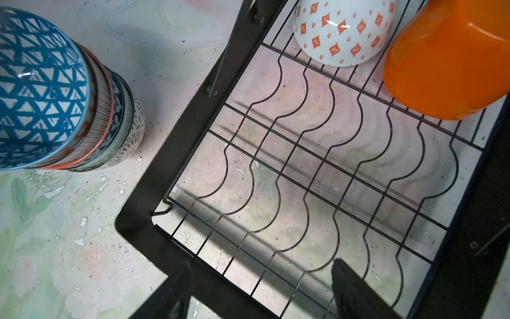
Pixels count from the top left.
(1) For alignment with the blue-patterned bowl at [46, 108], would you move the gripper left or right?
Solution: I'd say left.
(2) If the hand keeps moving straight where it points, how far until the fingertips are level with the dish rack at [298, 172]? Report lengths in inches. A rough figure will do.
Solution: Looks like 5 inches.
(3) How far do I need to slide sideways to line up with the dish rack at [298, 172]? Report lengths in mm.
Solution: It comes to 50 millimeters to the right.
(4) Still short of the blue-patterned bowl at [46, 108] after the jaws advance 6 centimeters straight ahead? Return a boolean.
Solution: True
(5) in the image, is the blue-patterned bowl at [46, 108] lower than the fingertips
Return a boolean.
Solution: False.
